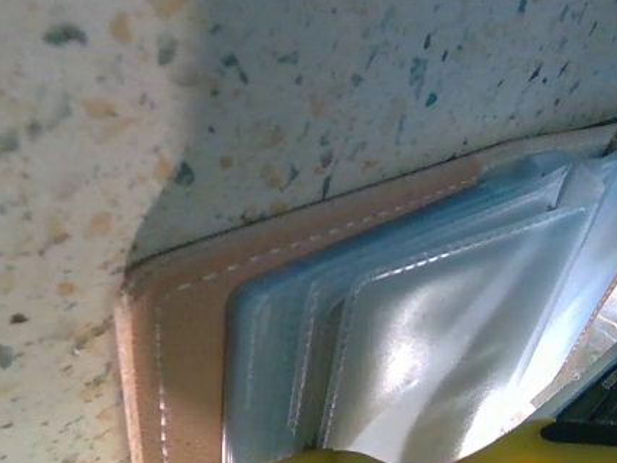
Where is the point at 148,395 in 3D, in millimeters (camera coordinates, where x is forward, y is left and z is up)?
(66, 19, -20)

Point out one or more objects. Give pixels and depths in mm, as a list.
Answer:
- holder [170, 362]: 65 mm

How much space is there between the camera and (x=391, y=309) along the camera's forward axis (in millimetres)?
86

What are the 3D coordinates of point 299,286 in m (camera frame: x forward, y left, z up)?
(0.070, 0.001, -0.007)

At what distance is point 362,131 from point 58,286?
0.127ft

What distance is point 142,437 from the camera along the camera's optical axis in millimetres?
70

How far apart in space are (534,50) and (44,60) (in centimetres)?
7.2

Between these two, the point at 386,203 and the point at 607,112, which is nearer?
the point at 386,203

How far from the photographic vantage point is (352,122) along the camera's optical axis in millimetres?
68

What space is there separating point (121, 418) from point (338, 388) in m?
0.034

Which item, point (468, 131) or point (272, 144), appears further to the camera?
point (468, 131)

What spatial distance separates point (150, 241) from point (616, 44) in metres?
0.095

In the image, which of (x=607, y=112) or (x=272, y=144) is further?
(x=607, y=112)

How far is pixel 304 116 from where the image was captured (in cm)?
6.3

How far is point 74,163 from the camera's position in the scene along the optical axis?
0.157 ft

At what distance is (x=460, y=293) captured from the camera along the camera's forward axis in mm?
100

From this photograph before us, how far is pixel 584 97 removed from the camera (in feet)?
0.358

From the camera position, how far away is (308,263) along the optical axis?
7.1 cm
